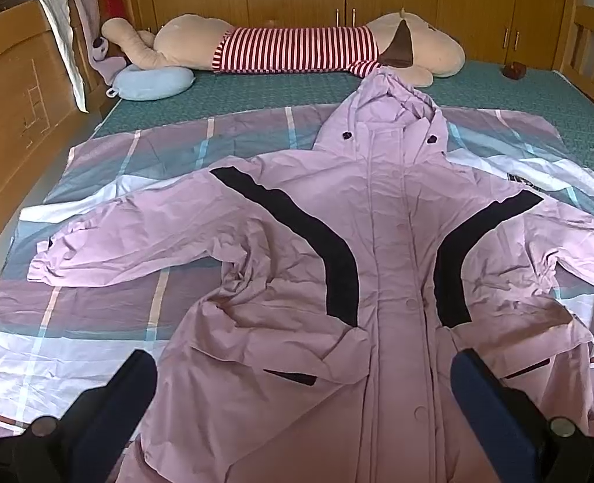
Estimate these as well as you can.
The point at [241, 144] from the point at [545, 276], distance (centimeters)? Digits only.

65.9

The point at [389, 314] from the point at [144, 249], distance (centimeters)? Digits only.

40.0

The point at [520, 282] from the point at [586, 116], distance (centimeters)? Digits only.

107.3

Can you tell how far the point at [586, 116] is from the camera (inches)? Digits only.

38.0

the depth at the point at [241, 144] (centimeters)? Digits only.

78.1

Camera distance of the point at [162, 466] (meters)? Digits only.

0.289

